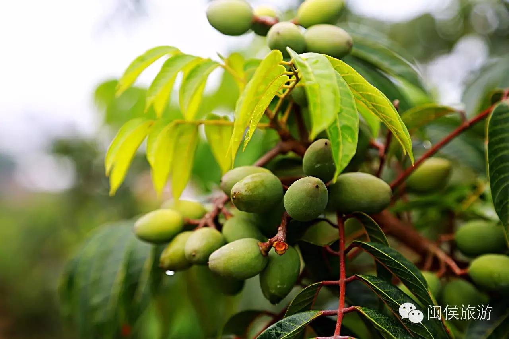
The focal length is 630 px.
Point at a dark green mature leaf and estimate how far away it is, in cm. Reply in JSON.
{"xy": [344, 129], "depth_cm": 27.9}
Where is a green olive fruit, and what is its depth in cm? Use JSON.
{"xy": [359, 194], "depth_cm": 36.2}
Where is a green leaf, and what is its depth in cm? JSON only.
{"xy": [254, 96], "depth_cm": 30.2}
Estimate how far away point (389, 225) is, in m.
0.46
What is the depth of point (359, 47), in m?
0.49
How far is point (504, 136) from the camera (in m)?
0.38
